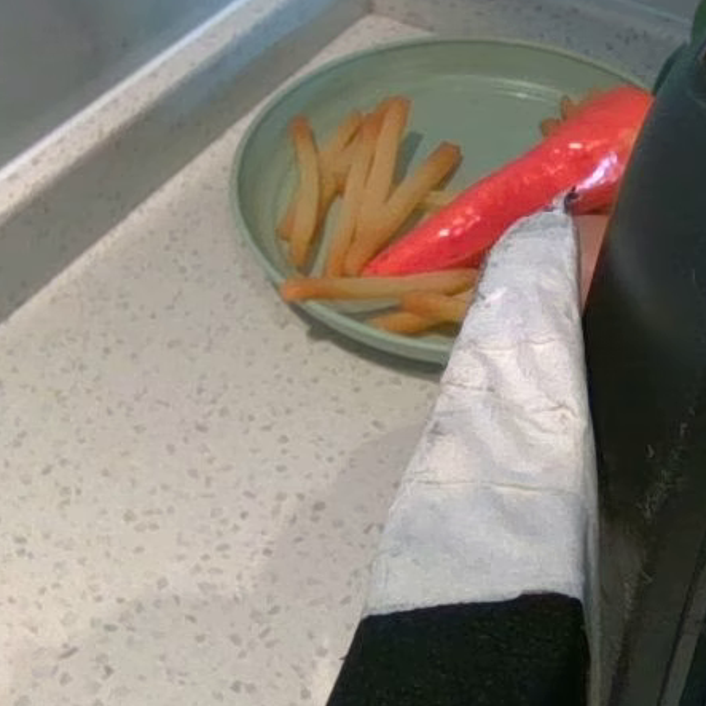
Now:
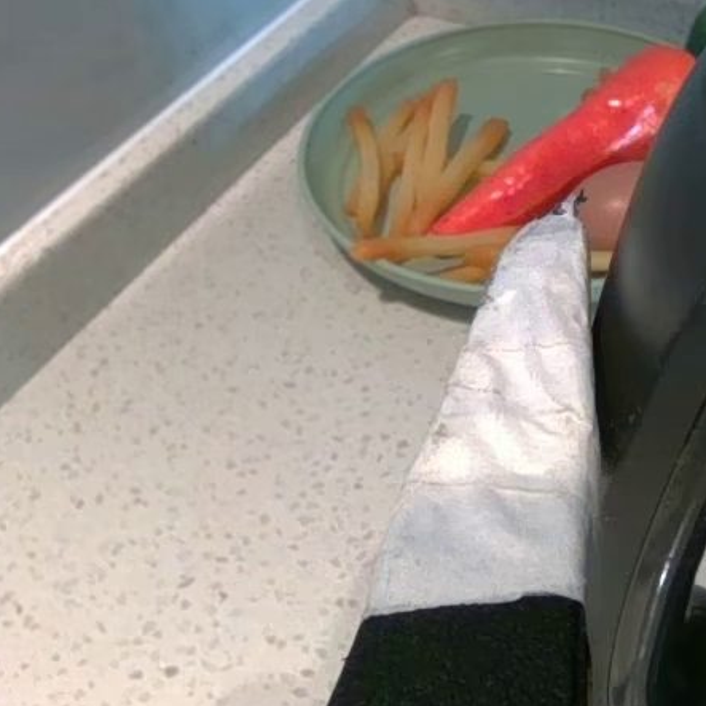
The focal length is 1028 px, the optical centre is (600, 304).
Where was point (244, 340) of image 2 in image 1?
[156, 371]
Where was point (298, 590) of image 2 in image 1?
[192, 669]
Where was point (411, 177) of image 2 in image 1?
[352, 204]
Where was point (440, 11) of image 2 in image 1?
[398, 13]
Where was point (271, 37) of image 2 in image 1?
[213, 32]
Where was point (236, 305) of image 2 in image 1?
[150, 329]
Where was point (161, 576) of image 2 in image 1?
[41, 642]
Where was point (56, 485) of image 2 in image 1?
out of view
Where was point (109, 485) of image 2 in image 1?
out of view
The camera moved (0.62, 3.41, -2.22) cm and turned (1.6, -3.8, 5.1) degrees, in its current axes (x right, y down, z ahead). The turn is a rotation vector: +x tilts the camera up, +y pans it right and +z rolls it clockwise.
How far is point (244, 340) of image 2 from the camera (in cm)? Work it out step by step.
Match in image 1: (156, 371)
Lens distortion: small
Without the rotation = (156, 371) rotated by (-1.6, 3.8, -5.1) degrees = (242, 433)
Shift in y = 433 - 340 = 93 px
Pixels from centre = 433 - 304 = 129 px
Depth = (focal length * move down - pixels from centre * move ahead) / shift = (1028 * 3.41 - 129 * (-2.22)) / 93 = (3505.48 - (-286.38)) / 93 = 3791.86 / 93 = 40.8 cm
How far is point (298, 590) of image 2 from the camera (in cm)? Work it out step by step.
Match in image 1: (192, 669)
Lens distortion: small
Without the rotation = (192, 669) rotated by (-1.6, 3.8, -5.1) degrees = (300, 724)
Shift in y = 724 - 590 = 134 px
Pixels from centre = 724 - 304 = 420 px
Depth = (focal length * move down - pixels from centre * move ahead) / shift = (1028 * 3.41 - 420 * (-2.22)) / 134 = (3505.48 - (-932.4)) / 134 = 4437.88 / 134 = 33.1 cm
